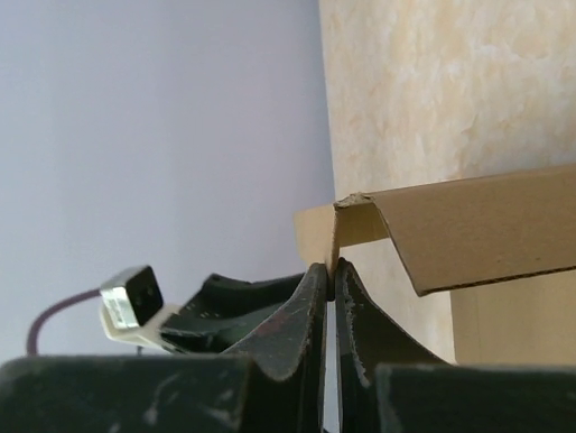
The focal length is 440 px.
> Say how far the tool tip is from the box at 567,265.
2.8in
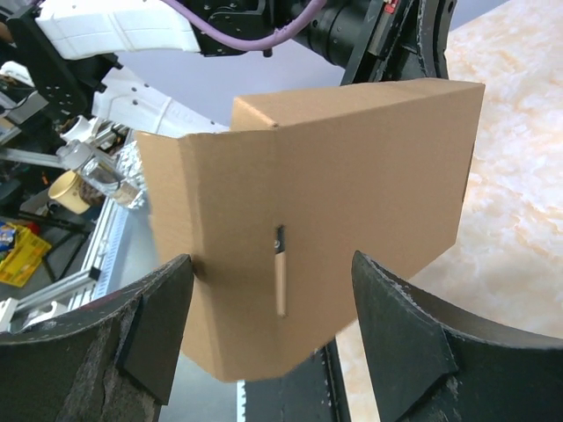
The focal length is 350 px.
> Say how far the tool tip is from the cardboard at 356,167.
2.2in
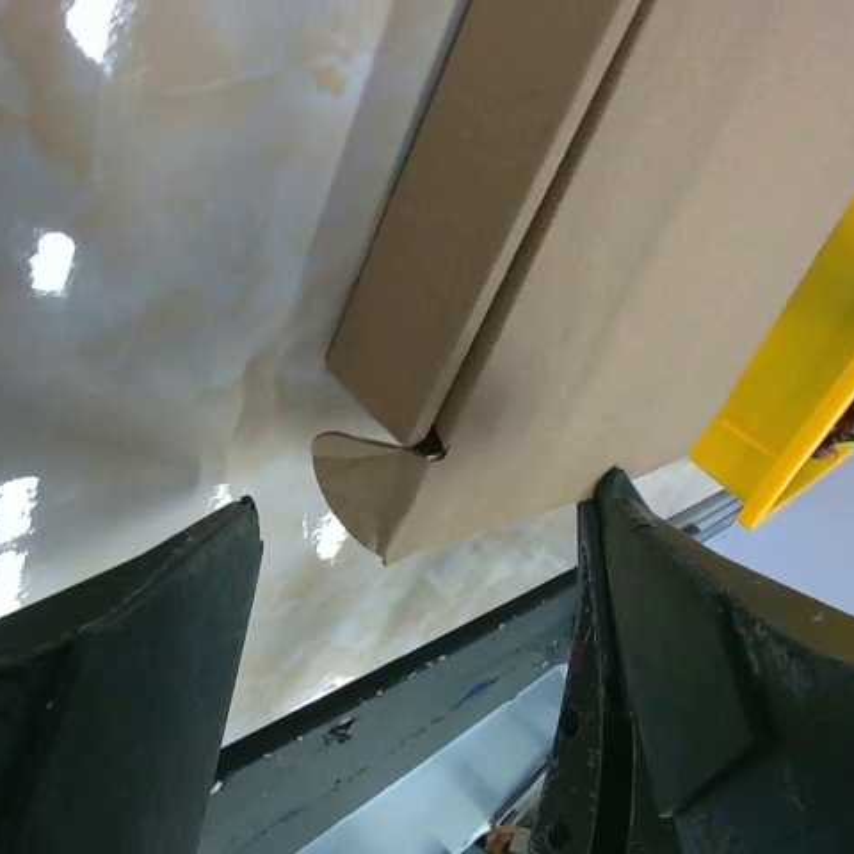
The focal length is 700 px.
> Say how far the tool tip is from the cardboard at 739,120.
4.1in
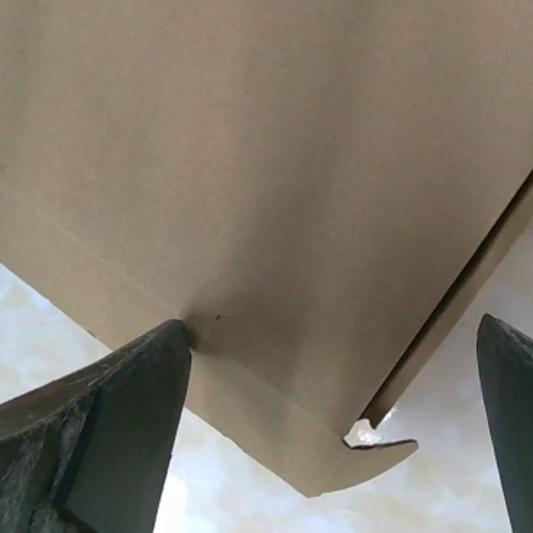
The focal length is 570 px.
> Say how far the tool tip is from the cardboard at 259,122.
2.2in
